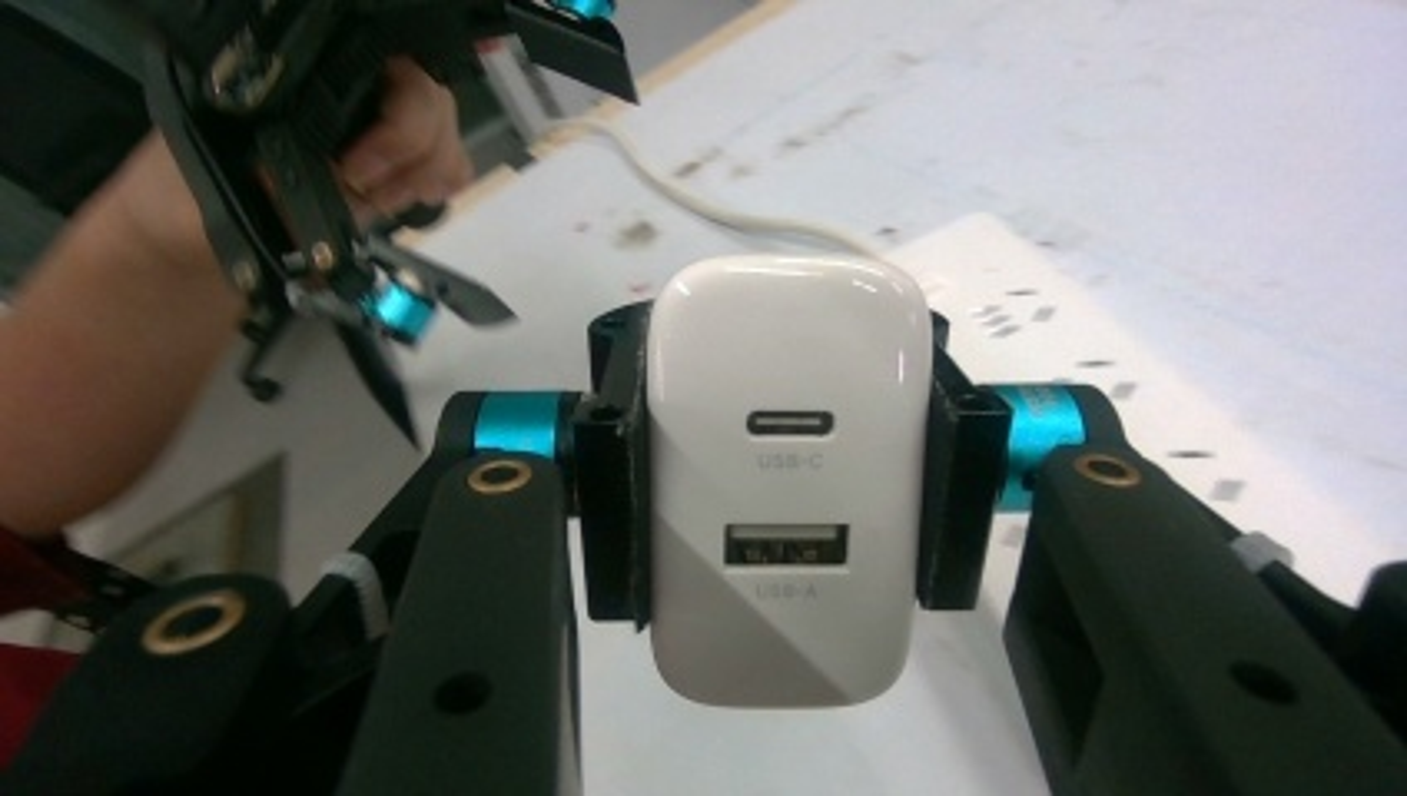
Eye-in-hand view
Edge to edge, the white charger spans 34 mm.
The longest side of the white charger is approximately 58 mm.
